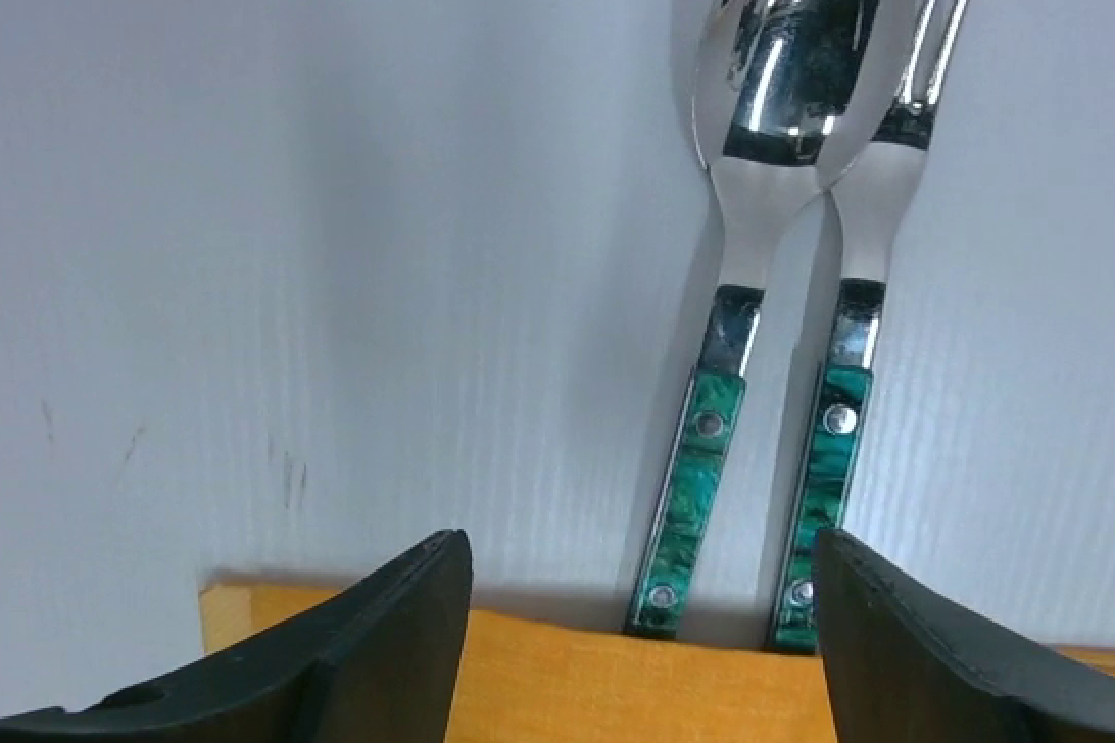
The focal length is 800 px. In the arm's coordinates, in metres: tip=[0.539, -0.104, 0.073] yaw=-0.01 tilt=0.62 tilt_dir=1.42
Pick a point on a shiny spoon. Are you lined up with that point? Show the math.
Shiny spoon: at (807, 39)
Spot straight below the gripper: (621, 477)
Error right in the image: about 0.038 m
Error up in the image: about 0.094 m
Image right, in the arm's axes = (cos(yaw), sin(yaw)) = (cos(-0.01), sin(-0.01)) = (1.000, -0.010)
Image up, in the arm's axes = (-sin(yaw), cos(yaw)) = (0.010, 1.000)
Move = error right * image right + error up * image up = 0.038 * (1.000, -0.010) + 0.094 * (0.010, 1.000) = (0.039, 0.094) m
Goal = tip + move = (0.539, -0.104) + (0.039, 0.094) = (0.578, -0.010) m
Length of the move = sqrt(0.039^2 + 0.094^2) = 0.102 m
Lined up (within 0.02 m)? 0.102 >= 0.02, so no
